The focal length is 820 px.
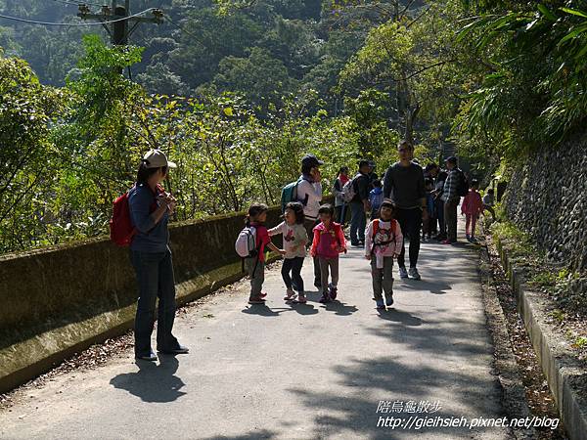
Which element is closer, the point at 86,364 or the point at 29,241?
the point at 86,364

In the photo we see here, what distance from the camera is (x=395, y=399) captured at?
562cm

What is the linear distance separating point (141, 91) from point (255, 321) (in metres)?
6.30

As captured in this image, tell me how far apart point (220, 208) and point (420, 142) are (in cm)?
4503

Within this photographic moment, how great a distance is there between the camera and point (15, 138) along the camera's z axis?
33.8ft

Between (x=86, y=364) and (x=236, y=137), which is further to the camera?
(x=236, y=137)

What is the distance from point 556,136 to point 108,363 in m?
9.17

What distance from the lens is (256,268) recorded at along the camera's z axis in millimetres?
9719

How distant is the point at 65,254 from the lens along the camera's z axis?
285 inches

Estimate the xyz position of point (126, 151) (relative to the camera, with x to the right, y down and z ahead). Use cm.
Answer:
(-279, -115, 1372)

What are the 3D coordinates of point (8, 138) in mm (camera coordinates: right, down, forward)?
(-3558, -1019, 10242)

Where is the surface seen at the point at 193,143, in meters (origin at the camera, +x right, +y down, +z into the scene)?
(-1.85, -1.42, 15.16)

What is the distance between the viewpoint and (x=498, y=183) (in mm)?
27953

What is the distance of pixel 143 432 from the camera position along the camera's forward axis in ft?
16.2

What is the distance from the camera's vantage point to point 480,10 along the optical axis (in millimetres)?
10109

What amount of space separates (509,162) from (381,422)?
17169 mm

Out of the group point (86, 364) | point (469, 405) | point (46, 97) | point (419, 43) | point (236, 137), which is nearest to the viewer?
point (469, 405)

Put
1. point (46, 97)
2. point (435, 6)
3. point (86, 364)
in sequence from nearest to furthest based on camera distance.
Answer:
1. point (86, 364)
2. point (46, 97)
3. point (435, 6)

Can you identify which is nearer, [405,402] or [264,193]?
[405,402]

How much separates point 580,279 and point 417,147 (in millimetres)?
38515

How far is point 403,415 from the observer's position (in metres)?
5.27

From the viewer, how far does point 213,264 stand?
11156 mm

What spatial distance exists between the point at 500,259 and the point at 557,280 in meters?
5.34
